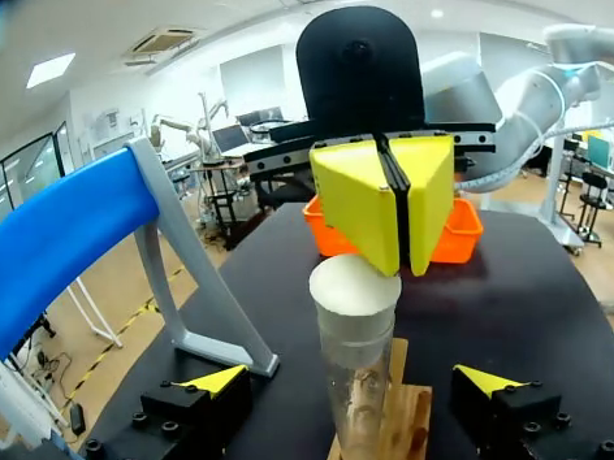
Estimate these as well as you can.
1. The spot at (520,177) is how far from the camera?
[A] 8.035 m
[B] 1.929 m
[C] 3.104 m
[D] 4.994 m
C
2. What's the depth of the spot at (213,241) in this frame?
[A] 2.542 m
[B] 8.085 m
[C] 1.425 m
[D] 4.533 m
A
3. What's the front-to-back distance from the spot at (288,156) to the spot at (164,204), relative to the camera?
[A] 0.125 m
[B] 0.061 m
B
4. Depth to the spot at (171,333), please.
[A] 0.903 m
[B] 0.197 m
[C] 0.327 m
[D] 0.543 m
C
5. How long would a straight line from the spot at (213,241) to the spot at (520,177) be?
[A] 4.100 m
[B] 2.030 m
A
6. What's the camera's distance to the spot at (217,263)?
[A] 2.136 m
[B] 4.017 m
A
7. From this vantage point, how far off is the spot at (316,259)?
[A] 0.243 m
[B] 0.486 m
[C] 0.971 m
B
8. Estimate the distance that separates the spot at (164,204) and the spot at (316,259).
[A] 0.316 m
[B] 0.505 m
A
